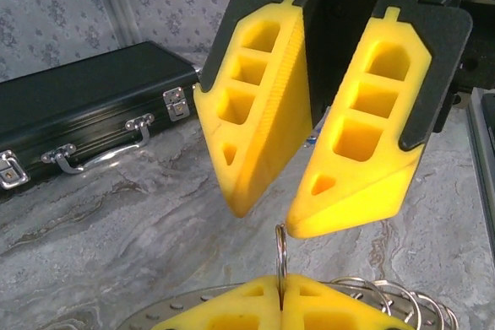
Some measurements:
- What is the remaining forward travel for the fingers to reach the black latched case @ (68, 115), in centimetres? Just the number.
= 28.4
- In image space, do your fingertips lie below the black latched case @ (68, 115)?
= yes
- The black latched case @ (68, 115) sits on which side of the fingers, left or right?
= left
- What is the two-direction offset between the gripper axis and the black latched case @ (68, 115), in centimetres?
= left: 23.3, down: 2.9
